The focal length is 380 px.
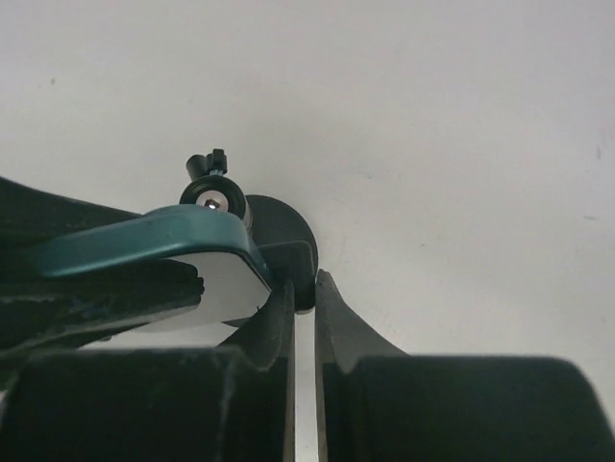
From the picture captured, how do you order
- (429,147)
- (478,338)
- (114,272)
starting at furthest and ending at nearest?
1. (429,147)
2. (478,338)
3. (114,272)

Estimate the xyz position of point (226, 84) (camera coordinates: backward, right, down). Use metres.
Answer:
(-0.363, -0.080, -0.148)

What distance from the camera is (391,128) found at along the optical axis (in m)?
0.36

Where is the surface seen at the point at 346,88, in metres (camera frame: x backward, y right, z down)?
(-0.366, 0.037, -0.145)

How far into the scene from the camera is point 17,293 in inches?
2.83

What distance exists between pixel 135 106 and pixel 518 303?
0.39m

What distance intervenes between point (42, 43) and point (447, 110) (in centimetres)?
40.5

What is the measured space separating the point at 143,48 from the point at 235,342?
38.7 centimetres

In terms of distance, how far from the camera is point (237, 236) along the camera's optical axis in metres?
0.10

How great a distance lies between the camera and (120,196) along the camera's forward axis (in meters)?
0.33

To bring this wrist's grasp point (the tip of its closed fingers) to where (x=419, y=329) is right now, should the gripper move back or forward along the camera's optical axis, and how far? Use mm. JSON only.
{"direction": "forward", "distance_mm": 164}

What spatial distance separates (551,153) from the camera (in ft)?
1.16

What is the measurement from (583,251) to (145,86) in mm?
436

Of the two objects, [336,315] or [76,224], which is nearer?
[76,224]

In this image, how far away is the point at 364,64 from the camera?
37.2cm

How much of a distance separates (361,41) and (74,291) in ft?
1.24

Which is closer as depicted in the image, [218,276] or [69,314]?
[69,314]

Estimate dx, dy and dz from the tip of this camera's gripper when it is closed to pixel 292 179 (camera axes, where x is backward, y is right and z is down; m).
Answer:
(-0.192, -0.013, -0.069)

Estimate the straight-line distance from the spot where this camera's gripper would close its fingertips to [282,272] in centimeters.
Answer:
1.8

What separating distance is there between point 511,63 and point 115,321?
0.43 m

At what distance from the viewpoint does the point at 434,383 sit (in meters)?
0.03

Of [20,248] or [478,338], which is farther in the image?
[478,338]

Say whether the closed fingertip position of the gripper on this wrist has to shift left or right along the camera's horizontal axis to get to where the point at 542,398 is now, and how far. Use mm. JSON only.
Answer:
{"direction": "right", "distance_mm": 21}

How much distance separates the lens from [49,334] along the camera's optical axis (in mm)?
77

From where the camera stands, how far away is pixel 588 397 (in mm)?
32

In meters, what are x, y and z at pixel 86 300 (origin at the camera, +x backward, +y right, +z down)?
(-0.084, -0.050, 0.015)

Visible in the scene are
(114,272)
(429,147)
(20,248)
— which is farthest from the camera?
(429,147)
